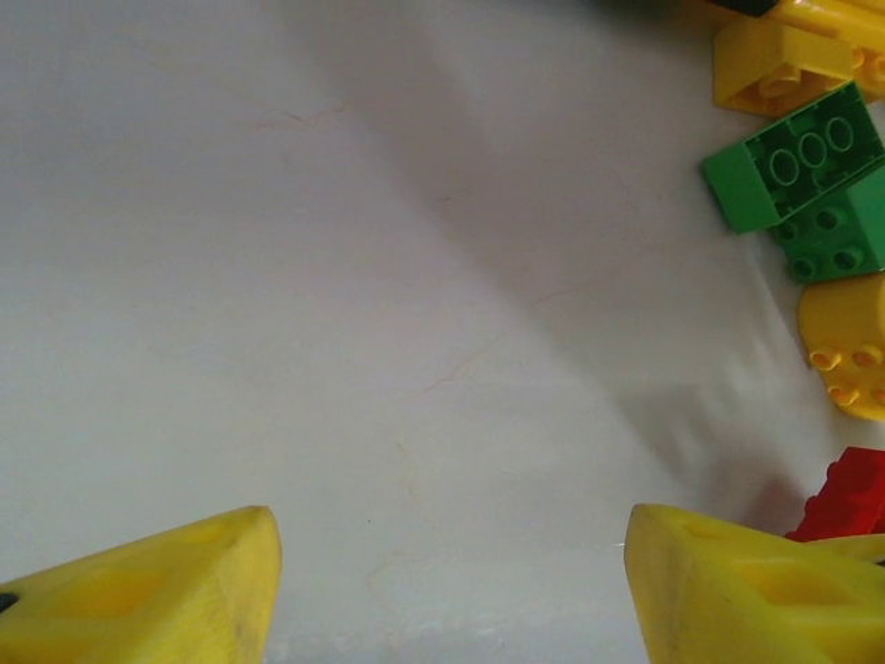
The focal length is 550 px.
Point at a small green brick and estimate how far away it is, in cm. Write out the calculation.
Position in the image: (824, 145)
Edge pixels: (775, 123), (816, 201)
Span in pixels = √((816 − 775)² + (201 − 123)²) = 88 px
Real span ≈ 3.2 cm
Distance = focal length × real span ÷ span in pixels = 550 × 3.2 ÷ 88 = 20.0 cm
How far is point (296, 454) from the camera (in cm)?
15.5
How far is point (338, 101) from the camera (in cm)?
16.6
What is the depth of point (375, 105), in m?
0.169
